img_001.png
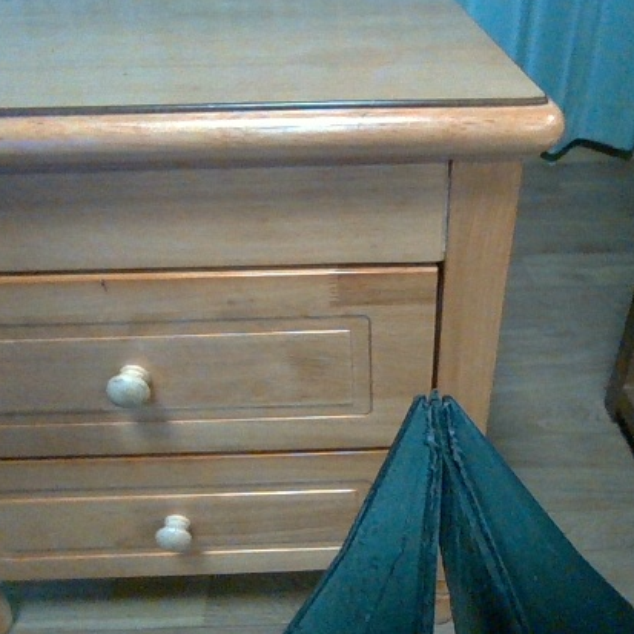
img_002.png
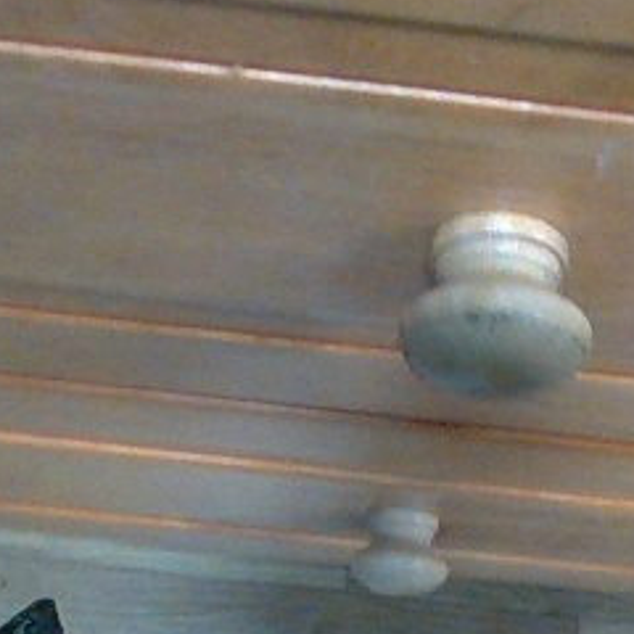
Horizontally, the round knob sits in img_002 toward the right.
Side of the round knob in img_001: left.
